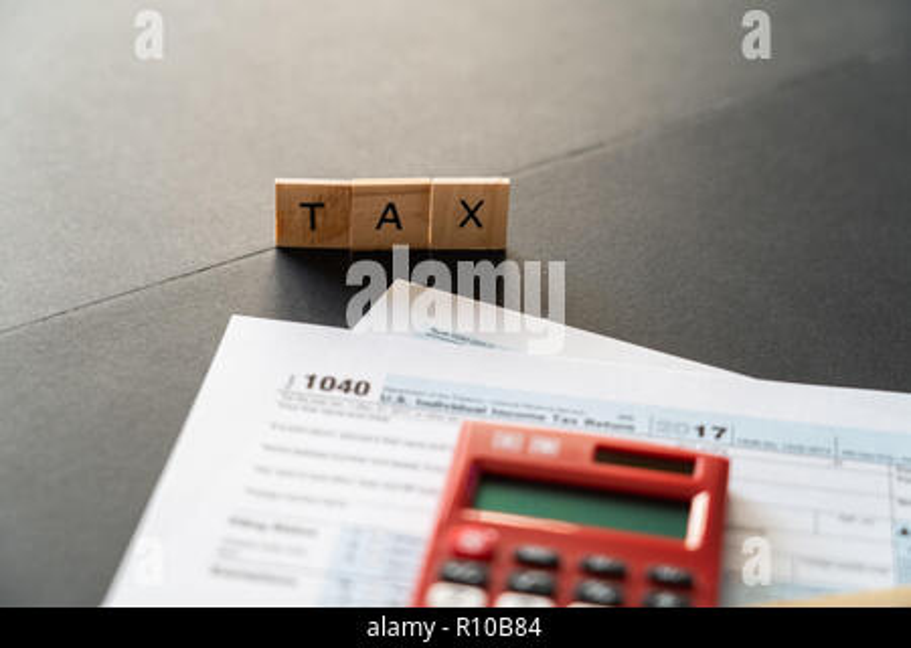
Q: How far away from the viewer does the red calculator sit in centimeters? Use a full sentence.
A: The estimated depth of the red calculator from the camera is 33.6 cm.
Q: When you look at this photo, can you tell me which of the two, the calculator display screen or the surface at (630, 124), is positioned farther away from the camera that took it? Use a full sentence.
A: Of the calculator display screen and the surface at (630, 124), the camera is farther from the surface at (630, 124).
Q: Is the calculator keypad at (549, 578) in excess of 50 cm from the lens?
A: No.
Q: I want to know how far the surface at (371, 337) is from the camera. [centimeters] Use a full sentence.
A: The distance between the camera and the surface at (371, 337) comes out to 38.0 cm.
Q: camera to the wooden letter block at (389, 213) distance pls
[centimeters] Use a full sentence.
A: The estimated depth of the wooden letter block at (389, 213) from the camera is 39.9 cm.
